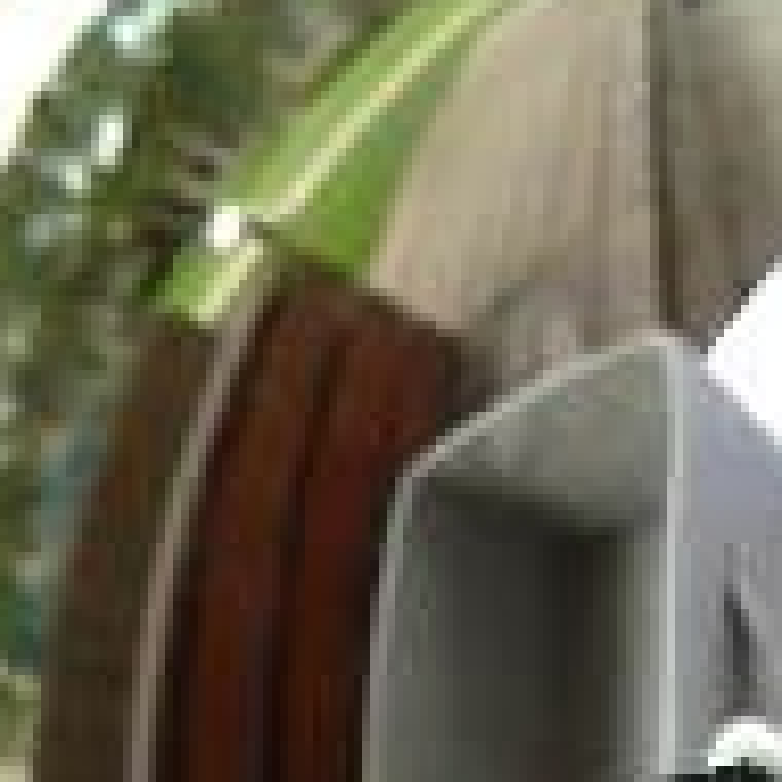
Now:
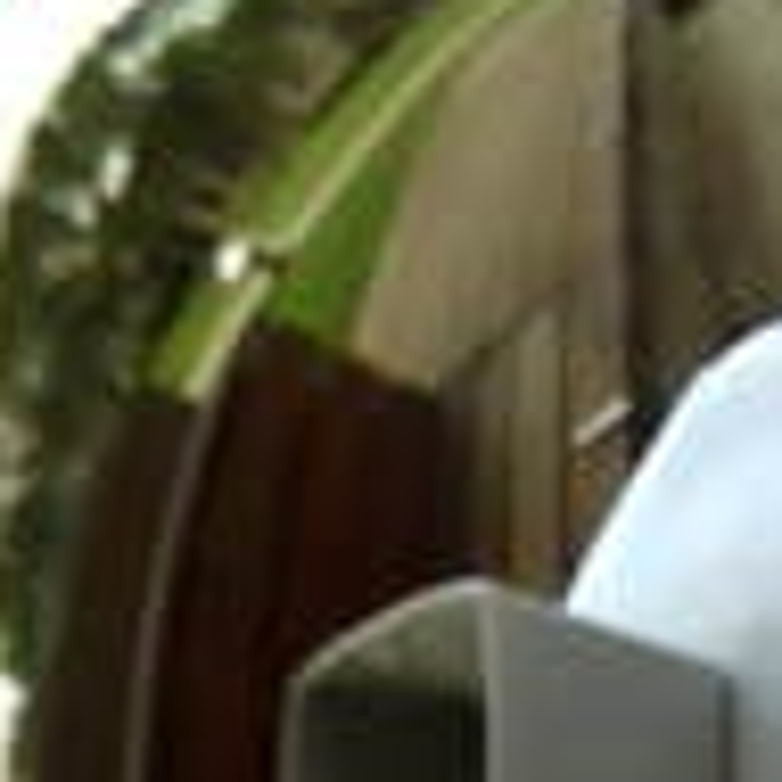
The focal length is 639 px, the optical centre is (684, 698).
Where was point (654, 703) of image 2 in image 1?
[759, 487]
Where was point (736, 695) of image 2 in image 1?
out of view
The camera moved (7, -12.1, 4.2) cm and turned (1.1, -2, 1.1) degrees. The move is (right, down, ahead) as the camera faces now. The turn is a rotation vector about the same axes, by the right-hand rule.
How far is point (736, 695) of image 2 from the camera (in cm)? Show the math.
In image 1: out of view, so can't triangulate
Depth ≈ 37.5 cm
